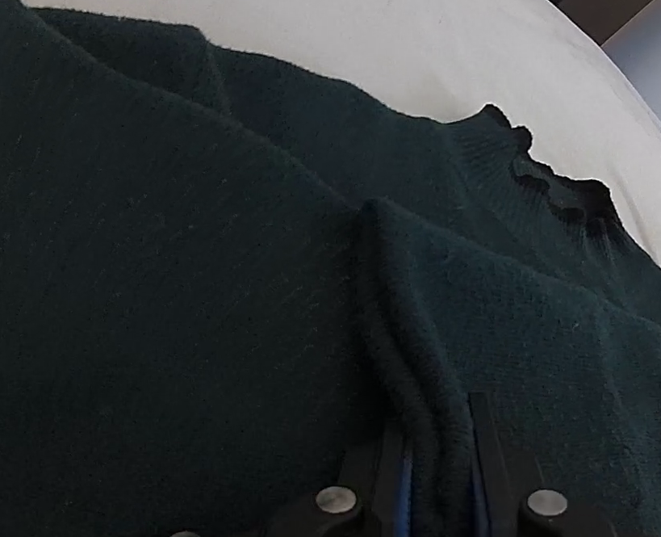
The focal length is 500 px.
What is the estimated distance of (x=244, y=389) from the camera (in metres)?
0.091

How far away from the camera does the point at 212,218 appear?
0.102 meters

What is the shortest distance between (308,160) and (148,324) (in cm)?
6.9

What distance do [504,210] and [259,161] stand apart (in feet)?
0.372

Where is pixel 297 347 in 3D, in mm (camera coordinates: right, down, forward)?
(-7, 16, 100)

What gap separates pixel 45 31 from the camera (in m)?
0.093

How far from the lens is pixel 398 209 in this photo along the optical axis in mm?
127

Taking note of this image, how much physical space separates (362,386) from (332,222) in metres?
0.040

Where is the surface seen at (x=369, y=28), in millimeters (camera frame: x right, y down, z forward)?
(16, -127, 244)

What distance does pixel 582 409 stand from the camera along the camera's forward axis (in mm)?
123

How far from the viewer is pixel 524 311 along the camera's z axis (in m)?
0.132

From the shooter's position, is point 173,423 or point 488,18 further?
point 488,18

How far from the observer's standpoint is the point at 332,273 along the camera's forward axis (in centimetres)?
11.3

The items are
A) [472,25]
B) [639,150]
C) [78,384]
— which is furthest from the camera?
[639,150]

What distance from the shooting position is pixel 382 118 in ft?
0.549

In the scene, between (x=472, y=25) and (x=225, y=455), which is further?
(x=472, y=25)

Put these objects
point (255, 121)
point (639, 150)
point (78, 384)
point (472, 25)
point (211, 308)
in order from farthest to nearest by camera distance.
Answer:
point (639, 150) > point (472, 25) > point (255, 121) > point (211, 308) > point (78, 384)

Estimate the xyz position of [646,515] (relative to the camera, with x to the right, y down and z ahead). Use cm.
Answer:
(8.8, 7.3, 11.0)

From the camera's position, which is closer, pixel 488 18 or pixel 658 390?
pixel 658 390

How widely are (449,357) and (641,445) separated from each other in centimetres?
7.8

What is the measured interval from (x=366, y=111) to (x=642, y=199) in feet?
1.157

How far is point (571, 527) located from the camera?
0.062 metres

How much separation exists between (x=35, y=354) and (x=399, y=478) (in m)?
0.066
